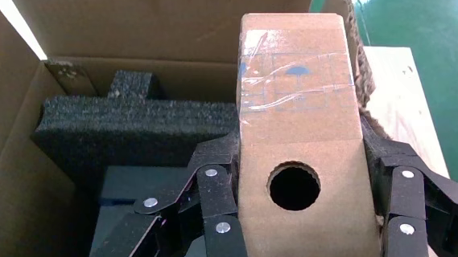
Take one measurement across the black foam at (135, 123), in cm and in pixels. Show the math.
Actual size ≈ 17.4 cm
Edge pixels: (46, 154), (201, 102)
Apparent size = √((201 − 46)² + (154 − 102)²) = 163 px
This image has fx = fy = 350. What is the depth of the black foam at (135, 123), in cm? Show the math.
Distance = focal length × actual size ÷ apparent size = 350 × 17.4 ÷ 163 = 37.4 cm
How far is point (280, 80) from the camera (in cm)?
15.4
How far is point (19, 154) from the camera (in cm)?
33.2
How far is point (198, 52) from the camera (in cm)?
38.8
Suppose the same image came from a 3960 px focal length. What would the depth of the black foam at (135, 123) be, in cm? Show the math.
Distance = focal length × actual size ÷ apparent size = 3960 × 17.4 ÷ 163 = 422.7 cm
